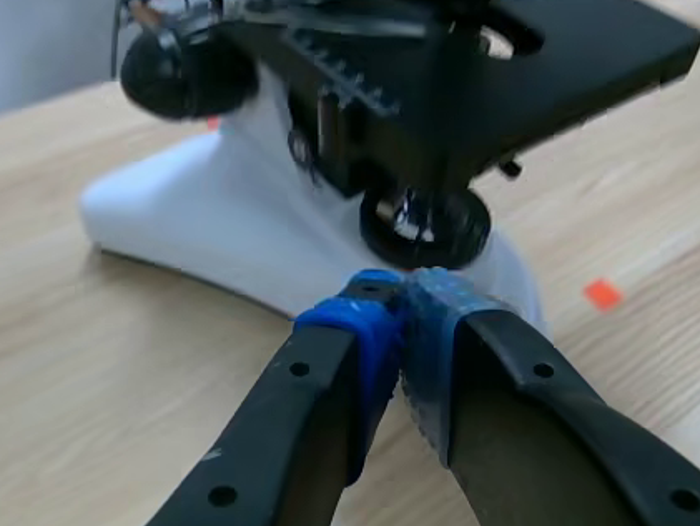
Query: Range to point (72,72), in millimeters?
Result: 1426 millimeters.
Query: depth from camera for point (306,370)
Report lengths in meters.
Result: 0.096 meters.
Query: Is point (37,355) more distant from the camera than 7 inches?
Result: Yes.
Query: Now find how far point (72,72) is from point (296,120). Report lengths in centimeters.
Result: 131.2 centimeters.
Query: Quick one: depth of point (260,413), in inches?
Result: 3.3 inches.
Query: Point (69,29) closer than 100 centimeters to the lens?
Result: No.
